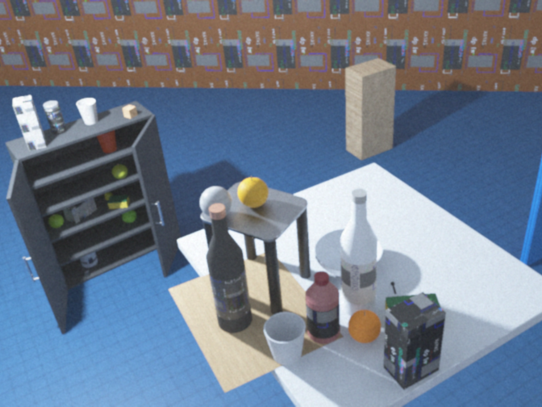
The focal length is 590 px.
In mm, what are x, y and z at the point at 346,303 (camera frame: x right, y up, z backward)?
(162, -215, -1269)

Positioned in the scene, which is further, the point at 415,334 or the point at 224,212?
the point at 224,212

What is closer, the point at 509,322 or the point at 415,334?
the point at 415,334

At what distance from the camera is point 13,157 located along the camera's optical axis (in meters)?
2.472

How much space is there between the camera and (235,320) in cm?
125.0

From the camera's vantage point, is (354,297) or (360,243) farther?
(354,297)

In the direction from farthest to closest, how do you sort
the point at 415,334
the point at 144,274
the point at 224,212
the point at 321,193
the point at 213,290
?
the point at 144,274 > the point at 321,193 > the point at 213,290 > the point at 224,212 > the point at 415,334

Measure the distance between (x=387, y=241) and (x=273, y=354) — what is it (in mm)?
464

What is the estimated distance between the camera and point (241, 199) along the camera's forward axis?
1254 mm

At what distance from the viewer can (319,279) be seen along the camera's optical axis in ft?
3.784

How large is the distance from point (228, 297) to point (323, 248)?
0.326 meters

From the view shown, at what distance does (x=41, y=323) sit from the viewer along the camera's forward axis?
2.615m

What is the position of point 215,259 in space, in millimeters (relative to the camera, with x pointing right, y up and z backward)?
(-108, -110, -1165)

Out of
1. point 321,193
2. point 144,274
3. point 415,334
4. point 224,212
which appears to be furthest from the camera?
point 144,274

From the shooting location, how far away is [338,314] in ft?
3.935

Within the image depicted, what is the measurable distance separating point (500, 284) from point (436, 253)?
170 millimetres

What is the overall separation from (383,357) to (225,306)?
0.338 meters

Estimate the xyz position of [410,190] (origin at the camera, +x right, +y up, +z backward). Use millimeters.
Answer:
(393, 35, -1653)

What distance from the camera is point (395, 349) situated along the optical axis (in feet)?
3.563

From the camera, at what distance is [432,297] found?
1.253m

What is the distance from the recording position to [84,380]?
2.334 m

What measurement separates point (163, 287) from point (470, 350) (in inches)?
70.92

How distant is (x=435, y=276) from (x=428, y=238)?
0.465 ft
